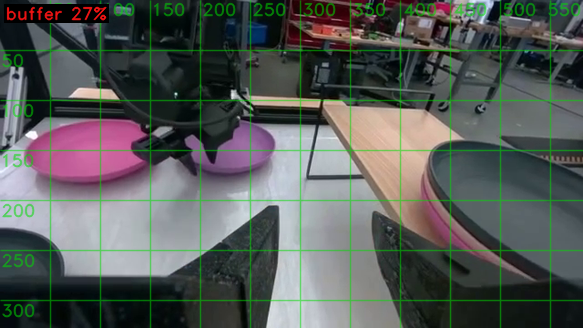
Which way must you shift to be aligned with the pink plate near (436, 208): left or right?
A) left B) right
B
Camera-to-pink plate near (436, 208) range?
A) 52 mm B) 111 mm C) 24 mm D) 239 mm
D
